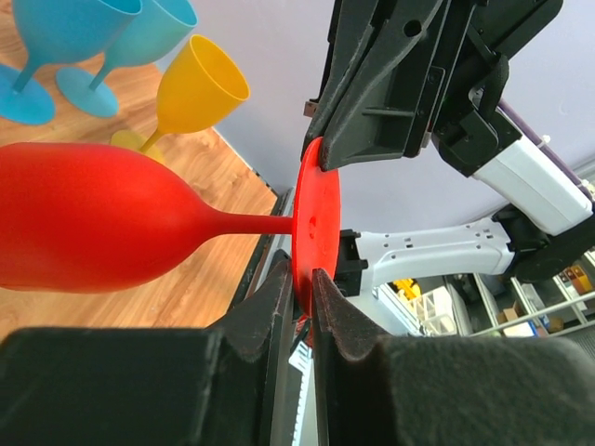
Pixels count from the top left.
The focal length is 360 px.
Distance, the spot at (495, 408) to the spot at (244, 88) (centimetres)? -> around 43.9 centimetres
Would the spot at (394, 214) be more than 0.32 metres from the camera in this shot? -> yes
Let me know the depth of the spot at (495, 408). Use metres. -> around 0.030 metres
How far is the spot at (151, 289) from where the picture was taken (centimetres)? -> around 38.3 centimetres
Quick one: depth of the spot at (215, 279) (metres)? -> around 0.464 metres
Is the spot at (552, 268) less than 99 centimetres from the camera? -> yes
